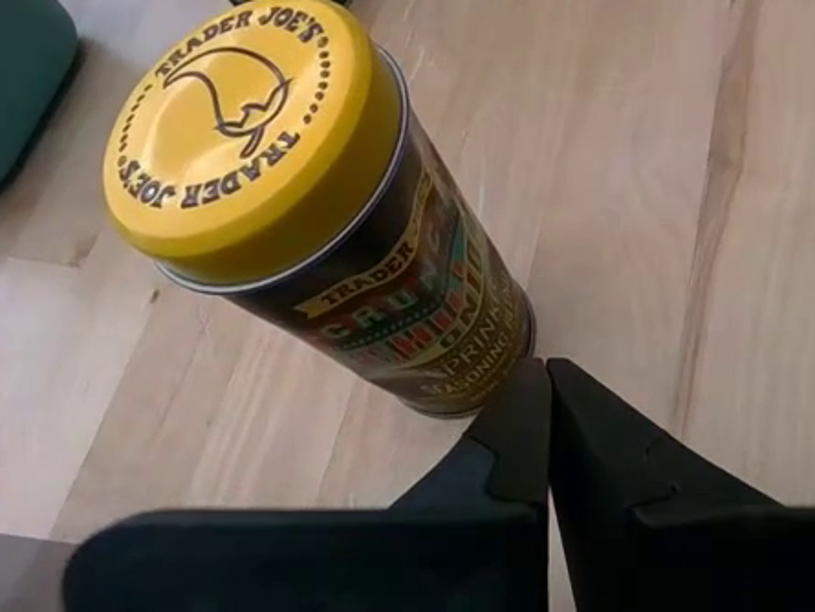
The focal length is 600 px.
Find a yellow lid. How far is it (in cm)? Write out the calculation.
Position in the image: (249, 151)
Edge pixels: (144, 251), (363, 32)
Apparent size = √((363 − 144)² + (251 − 32)²) = 310 px
True size ≈ 4.4 cm
Depth = focal length × true size / apparent size = 600 × 4.4 / 310 = 8.5 cm
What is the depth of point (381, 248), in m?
0.094
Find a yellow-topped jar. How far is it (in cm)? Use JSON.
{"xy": [282, 193], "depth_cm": 7.8}
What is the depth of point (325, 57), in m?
0.086
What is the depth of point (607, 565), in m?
0.066
